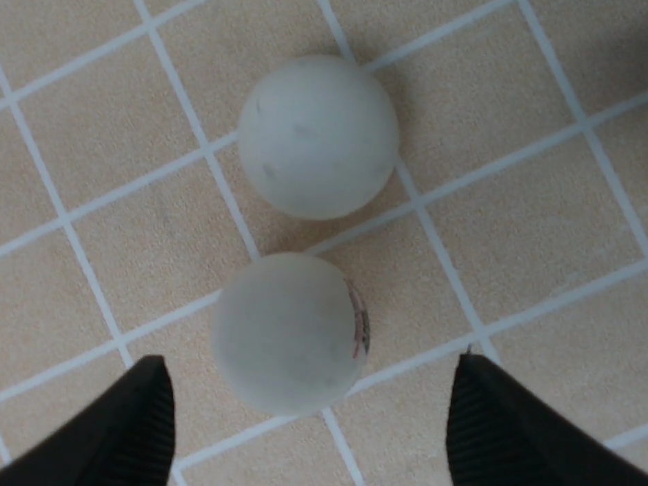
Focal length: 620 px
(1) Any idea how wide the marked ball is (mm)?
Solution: 37 millimetres
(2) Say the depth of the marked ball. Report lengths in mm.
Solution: 137 millimetres
